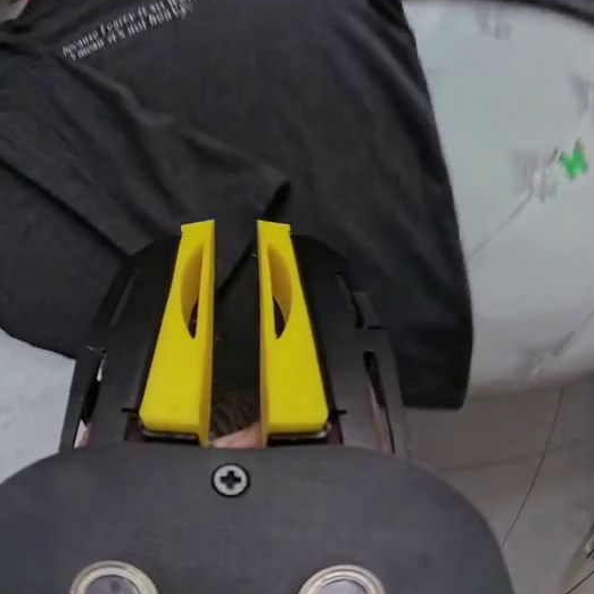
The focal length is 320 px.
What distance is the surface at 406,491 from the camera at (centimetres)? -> approx. 5.3 cm
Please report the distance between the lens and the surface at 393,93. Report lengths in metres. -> approx. 0.192 m
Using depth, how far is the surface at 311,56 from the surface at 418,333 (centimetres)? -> approx. 20.9 cm
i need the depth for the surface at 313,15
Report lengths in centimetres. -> approx. 18.9 cm
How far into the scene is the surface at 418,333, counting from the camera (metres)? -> approx. 0.207 m
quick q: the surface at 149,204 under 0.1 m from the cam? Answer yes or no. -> no
